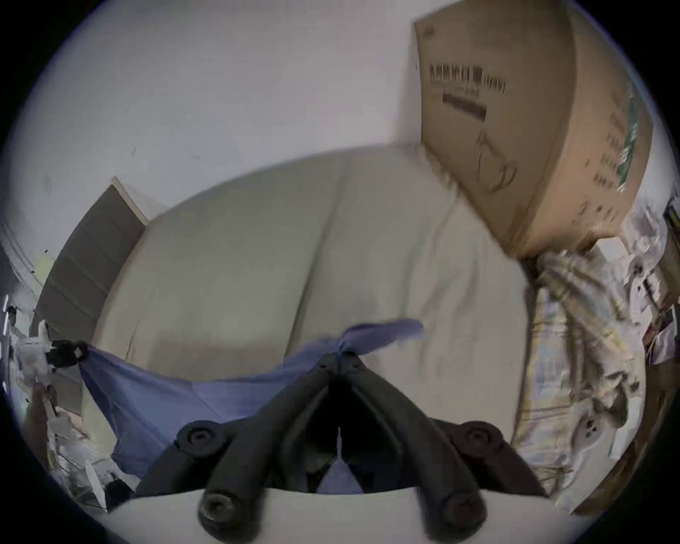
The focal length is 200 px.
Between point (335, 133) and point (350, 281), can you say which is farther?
point (335, 133)

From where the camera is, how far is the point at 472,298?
10.62 inches

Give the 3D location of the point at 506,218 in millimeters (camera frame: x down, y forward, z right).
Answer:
(-102, 286, 314)

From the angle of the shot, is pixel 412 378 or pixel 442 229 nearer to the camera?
pixel 412 378

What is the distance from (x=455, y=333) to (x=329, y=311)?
0.19 meters

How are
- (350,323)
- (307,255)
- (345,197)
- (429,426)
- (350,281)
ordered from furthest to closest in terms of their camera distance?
(345,197)
(307,255)
(350,281)
(350,323)
(429,426)

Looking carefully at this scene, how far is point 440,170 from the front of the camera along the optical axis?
1.601ft

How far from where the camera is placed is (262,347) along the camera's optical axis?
28.2cm

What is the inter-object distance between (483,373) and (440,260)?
0.642 feet

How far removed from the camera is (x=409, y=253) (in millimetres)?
338

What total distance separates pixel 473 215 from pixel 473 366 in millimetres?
319

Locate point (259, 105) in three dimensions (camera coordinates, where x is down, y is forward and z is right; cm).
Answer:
(-59.6, 51.7, -28.7)

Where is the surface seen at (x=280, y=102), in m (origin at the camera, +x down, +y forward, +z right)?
(-0.597, 0.520, -0.208)

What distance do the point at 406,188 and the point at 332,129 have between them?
416 mm

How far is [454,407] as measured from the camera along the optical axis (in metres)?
0.19

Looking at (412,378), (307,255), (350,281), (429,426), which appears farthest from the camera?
(307,255)

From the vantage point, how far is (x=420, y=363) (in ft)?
0.77

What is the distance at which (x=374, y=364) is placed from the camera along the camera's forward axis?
9.66 inches

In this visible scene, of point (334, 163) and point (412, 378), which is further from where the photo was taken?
point (334, 163)

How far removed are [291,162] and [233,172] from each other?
291mm

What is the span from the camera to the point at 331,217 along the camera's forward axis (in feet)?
1.39

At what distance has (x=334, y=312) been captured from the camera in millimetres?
299

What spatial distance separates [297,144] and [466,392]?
0.86 m
